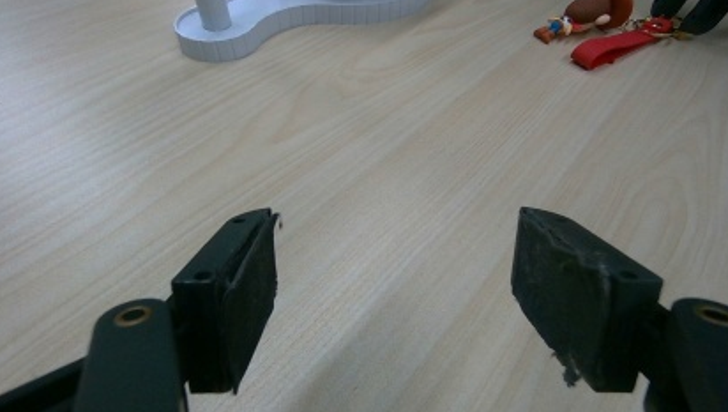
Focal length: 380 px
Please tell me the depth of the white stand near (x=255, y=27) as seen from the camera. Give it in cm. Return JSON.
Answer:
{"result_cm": 27}
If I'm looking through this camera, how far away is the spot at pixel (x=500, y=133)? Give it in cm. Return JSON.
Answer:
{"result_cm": 23}
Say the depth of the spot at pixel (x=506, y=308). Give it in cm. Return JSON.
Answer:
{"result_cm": 16}
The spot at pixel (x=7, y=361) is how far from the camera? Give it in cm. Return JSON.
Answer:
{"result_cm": 14}
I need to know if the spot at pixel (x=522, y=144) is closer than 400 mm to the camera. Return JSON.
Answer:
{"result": true}
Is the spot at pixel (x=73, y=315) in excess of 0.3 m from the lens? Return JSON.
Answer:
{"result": false}
